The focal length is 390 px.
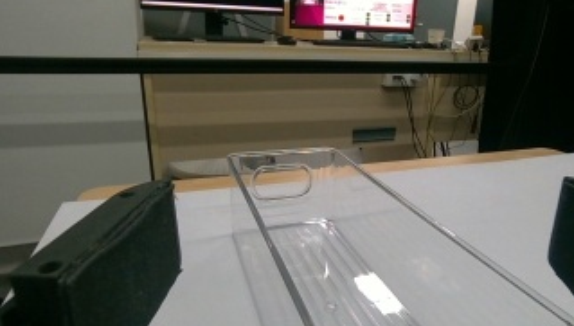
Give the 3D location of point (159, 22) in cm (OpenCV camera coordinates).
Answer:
(-64.4, -71.4, 205.4)

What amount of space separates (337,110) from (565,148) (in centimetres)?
92.9

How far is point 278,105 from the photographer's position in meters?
1.563

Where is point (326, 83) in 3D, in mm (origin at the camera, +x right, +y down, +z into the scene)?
(163, -321, 1579)

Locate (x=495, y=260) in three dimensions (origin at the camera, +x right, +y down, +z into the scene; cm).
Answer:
(17.7, 8.2, 31.4)

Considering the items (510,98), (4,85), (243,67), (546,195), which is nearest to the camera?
(546,195)

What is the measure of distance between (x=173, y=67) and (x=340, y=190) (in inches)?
34.72

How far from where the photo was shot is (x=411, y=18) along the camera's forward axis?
1880 mm

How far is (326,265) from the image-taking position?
1.005 ft

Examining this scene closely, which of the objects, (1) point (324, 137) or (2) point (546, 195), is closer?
(2) point (546, 195)

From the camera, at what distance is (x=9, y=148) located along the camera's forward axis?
4.336 feet

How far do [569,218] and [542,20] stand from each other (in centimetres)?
160.2

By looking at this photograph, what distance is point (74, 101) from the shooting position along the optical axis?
1331 mm

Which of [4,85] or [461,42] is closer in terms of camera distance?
[4,85]

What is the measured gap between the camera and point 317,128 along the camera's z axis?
1648mm

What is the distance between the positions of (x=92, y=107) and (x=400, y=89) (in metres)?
1.191

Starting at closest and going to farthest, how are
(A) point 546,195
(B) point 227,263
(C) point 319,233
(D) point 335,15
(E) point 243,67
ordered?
(B) point 227,263
(C) point 319,233
(A) point 546,195
(E) point 243,67
(D) point 335,15

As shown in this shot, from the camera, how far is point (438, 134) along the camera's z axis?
1811 mm

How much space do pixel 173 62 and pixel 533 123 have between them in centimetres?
133.0

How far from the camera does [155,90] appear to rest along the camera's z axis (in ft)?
4.664

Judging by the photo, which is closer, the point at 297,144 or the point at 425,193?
the point at 425,193

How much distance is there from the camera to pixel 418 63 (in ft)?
4.235

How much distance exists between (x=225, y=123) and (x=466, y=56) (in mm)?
1101
